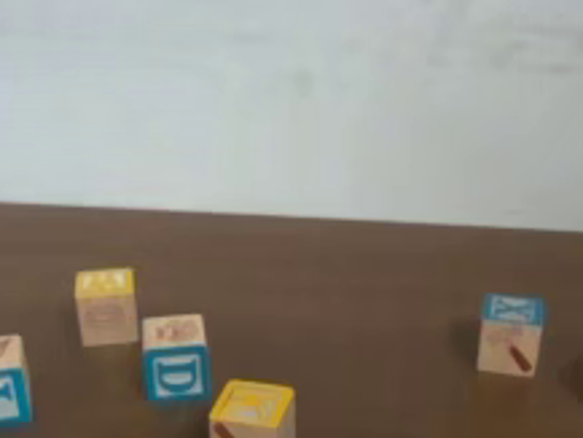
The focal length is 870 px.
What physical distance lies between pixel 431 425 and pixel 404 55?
0.900 feet

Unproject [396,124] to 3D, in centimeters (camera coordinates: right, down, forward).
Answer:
(7.3, -6.3, 60.9)

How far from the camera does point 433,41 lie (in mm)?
584

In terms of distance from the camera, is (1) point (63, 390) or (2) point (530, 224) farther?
(2) point (530, 224)

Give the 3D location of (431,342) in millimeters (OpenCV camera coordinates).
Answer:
(79, 70, 483)

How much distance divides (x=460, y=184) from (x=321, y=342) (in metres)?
0.194

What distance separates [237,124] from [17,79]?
158 millimetres

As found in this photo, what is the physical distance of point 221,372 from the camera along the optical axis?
45.8 centimetres

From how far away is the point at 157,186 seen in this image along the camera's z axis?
0.653 metres

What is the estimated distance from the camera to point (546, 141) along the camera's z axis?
59.8cm

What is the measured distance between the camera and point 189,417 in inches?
16.52

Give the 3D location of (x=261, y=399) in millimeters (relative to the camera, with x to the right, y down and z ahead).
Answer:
(-13, 79, 378)

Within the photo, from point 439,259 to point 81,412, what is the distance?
26.5 centimetres

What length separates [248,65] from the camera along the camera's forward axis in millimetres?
608

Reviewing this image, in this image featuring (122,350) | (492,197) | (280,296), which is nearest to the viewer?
(122,350)

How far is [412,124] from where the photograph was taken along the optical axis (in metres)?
0.607

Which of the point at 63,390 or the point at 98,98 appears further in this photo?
the point at 98,98

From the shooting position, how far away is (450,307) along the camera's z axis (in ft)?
1.703

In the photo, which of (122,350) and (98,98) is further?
(98,98)

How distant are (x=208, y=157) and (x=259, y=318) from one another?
168 millimetres

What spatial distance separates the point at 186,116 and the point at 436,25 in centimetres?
18.3

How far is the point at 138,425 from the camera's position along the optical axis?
16.27 inches

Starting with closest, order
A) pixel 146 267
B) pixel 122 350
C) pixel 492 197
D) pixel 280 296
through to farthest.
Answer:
pixel 122 350 < pixel 280 296 < pixel 146 267 < pixel 492 197
